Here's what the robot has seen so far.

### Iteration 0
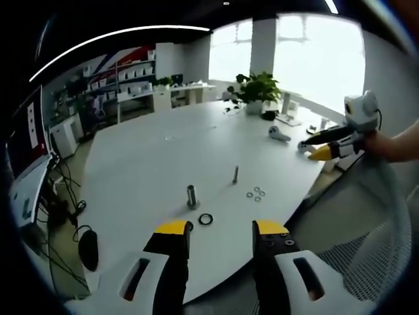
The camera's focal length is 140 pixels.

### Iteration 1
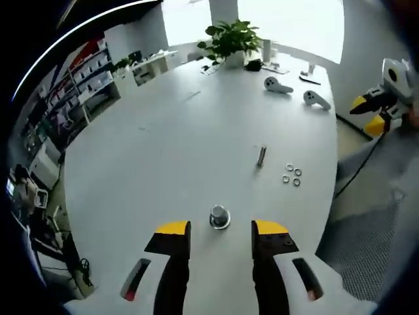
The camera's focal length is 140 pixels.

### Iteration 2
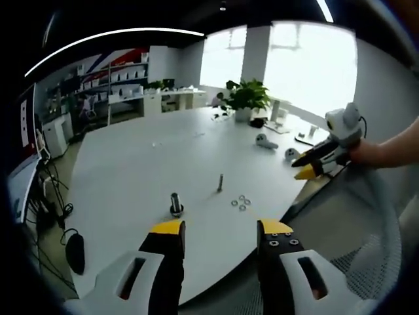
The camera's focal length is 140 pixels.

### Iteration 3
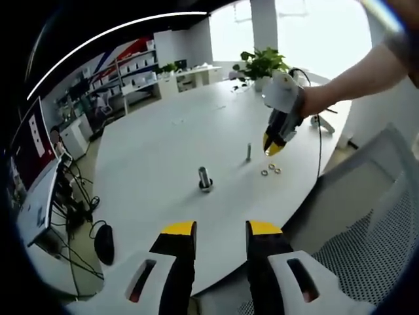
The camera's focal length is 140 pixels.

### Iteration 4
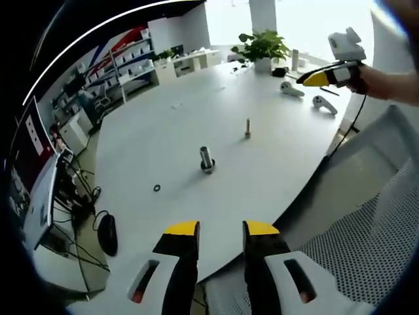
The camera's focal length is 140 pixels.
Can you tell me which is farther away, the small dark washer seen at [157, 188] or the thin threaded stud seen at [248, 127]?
The thin threaded stud.

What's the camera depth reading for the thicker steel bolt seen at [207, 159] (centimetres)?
30 centimetres.

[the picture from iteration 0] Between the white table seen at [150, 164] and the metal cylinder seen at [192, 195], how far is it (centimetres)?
26 centimetres.

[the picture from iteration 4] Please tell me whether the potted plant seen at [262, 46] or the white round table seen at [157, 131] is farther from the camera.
The potted plant.

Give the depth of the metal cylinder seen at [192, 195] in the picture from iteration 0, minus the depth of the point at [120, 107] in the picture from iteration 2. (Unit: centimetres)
-342 centimetres.

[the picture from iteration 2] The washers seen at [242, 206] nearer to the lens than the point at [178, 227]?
Nope.

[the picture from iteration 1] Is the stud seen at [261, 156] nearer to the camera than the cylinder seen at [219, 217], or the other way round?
The cylinder.

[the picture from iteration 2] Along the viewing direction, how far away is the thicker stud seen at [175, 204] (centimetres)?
30 centimetres.

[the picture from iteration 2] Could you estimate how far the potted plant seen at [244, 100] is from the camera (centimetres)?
94 centimetres.

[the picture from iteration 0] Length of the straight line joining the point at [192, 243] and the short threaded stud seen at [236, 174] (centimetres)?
22 centimetres.

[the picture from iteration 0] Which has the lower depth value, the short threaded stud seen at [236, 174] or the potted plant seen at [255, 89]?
The short threaded stud.

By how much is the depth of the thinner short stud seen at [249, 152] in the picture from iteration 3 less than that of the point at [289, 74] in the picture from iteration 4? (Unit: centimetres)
42 centimetres.

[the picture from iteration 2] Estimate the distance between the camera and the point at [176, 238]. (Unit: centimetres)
8 centimetres.

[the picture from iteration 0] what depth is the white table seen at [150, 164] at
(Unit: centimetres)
47 centimetres.

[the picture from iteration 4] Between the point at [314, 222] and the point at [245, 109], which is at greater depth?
The point at [245, 109].

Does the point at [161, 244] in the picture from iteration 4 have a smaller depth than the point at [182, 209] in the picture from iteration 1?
Yep.

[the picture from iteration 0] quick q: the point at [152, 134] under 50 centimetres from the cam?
Nope.

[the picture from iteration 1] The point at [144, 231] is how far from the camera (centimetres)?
22 centimetres.

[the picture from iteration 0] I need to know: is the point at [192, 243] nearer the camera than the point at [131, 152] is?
Yep.

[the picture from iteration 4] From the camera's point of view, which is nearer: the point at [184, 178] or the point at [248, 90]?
The point at [184, 178].

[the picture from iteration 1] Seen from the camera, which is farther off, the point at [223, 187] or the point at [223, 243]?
The point at [223, 187].

